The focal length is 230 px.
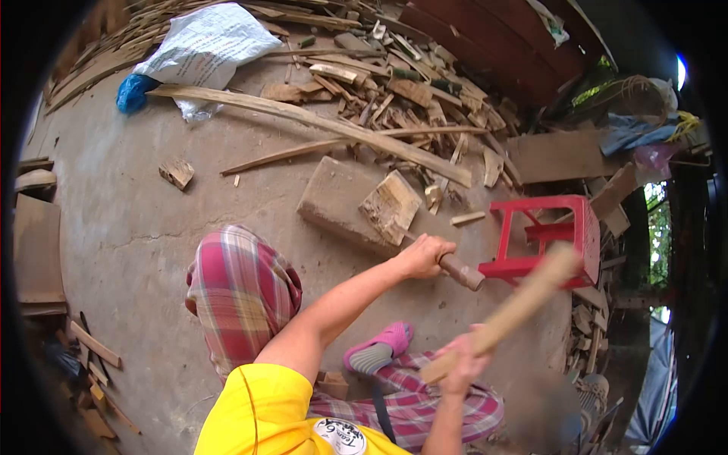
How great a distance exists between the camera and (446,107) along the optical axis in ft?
3.060

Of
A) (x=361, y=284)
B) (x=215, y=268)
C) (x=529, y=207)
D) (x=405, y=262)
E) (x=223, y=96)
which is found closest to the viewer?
(x=215, y=268)

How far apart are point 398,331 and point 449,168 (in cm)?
57.3

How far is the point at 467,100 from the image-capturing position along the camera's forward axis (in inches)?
36.96

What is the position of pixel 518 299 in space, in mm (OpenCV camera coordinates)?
(199, 87, 253)

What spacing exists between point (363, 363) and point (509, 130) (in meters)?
1.422

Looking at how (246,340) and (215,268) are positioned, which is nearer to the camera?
(215,268)

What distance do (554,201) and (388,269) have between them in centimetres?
72.6

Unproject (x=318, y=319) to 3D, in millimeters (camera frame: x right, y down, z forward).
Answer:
(-70, 119, 303)

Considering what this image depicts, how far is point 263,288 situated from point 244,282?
0.028m

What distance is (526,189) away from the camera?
1.173 m

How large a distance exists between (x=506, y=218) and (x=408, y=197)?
21.13 inches

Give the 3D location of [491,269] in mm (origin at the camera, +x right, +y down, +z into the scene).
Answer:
(485, 142, 818)

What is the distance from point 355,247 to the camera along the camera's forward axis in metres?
0.698

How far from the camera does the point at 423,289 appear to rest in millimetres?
777

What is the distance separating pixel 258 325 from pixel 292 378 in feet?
0.244

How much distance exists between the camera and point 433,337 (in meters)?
0.782

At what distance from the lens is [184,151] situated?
0.539 meters

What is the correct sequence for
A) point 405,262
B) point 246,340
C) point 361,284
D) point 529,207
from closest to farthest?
point 246,340 < point 361,284 < point 405,262 < point 529,207

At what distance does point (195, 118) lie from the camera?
55.8 cm

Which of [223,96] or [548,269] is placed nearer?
[548,269]

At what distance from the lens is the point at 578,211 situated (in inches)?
21.70

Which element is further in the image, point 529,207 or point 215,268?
point 529,207
